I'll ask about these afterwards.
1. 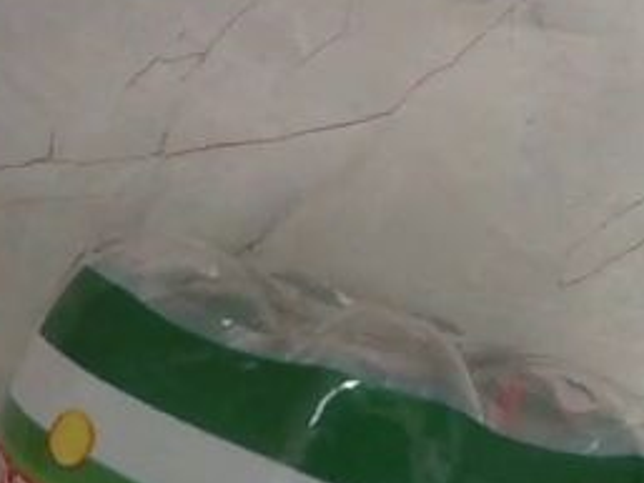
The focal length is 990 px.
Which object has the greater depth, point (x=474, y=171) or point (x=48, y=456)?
Point (x=474, y=171).
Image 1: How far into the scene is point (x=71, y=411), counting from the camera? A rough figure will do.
About 8 cm.
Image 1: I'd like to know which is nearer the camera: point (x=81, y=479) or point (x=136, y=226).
Point (x=81, y=479).
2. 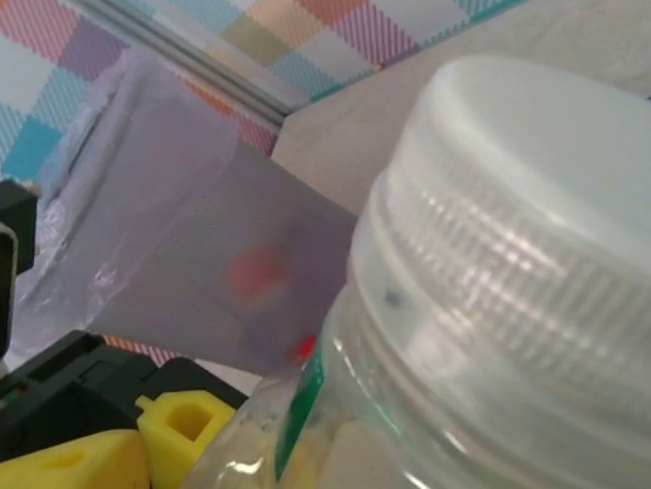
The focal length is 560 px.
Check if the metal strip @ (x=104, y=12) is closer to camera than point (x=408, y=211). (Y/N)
N.
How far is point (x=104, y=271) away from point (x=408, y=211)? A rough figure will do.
About 39 cm.
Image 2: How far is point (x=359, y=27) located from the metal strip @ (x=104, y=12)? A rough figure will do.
About 39 cm.
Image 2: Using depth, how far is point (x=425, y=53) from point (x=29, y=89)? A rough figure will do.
About 54 cm.
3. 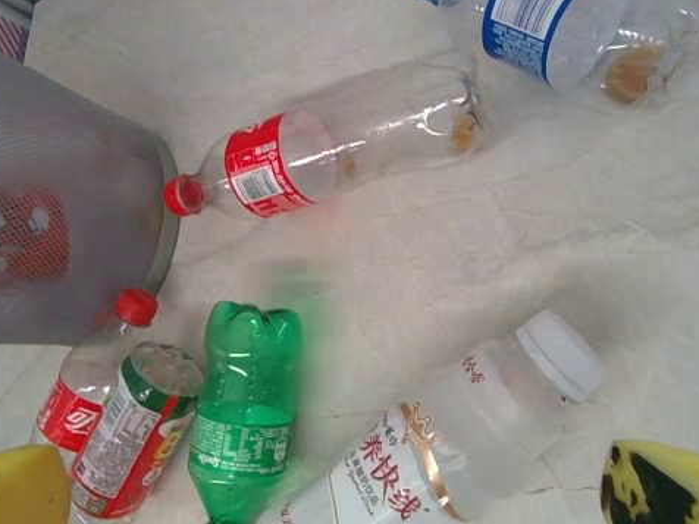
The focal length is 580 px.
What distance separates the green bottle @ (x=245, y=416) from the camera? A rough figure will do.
About 33 cm.
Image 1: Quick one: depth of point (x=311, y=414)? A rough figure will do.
About 7 cm.
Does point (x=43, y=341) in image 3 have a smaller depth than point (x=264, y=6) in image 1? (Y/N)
N.
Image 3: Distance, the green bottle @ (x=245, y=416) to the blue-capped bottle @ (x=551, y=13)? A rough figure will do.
About 26 cm.
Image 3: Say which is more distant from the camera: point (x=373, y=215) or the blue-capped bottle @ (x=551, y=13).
Point (x=373, y=215).
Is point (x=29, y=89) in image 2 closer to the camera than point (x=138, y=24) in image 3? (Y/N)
N.
